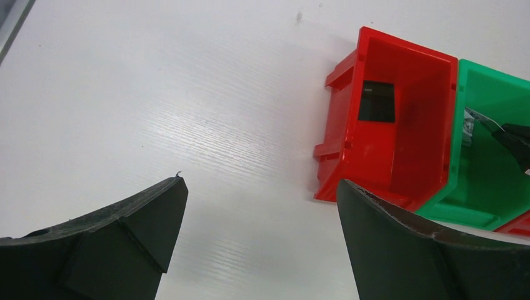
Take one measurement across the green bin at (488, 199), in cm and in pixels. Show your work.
Physical span ~ 18.1 cm
Edges: (469, 225), (511, 76)
Span in the image = sqrt((511 - 469)**2 + (225 - 76)**2) = 155 px
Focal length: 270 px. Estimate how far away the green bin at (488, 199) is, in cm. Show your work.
Distance = focal length * physical span / span in the image = 270 * 18.1 / 155 = 31.5 cm
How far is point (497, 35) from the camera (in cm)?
41.3
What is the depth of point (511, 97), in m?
0.335
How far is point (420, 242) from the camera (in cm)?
6.6
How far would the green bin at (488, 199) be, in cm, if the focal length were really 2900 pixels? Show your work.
Distance = focal length * physical span / span in the image = 2900 * 18.1 / 155 = 338.6 cm
